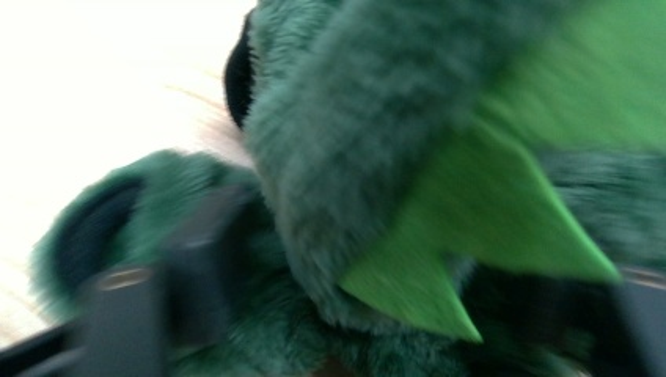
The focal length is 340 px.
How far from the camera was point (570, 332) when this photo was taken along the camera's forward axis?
0.220 ft

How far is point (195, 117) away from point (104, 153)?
0.034 meters

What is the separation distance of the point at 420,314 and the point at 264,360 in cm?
3.8

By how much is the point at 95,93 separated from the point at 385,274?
0.134 meters

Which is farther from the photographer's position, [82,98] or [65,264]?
[82,98]

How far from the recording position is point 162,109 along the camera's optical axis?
132 mm

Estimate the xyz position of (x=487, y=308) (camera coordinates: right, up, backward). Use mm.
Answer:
(34, -26, -74)

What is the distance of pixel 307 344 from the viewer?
80 mm

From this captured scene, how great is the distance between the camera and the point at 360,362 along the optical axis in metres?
0.079

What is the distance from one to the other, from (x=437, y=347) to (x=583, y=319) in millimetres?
29

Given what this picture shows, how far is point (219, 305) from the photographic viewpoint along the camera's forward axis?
65 millimetres

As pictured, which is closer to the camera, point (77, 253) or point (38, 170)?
point (77, 253)

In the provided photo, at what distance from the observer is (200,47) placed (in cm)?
15.2

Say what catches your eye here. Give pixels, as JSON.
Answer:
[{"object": "plush", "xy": [369, 157]}]

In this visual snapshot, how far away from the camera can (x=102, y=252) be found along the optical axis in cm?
8.8

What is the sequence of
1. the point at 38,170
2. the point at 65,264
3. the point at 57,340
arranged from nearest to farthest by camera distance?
the point at 57,340 < the point at 65,264 < the point at 38,170

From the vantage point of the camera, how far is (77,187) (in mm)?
111

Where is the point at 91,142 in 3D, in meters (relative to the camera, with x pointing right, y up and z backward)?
(-0.085, 0.016, -0.120)
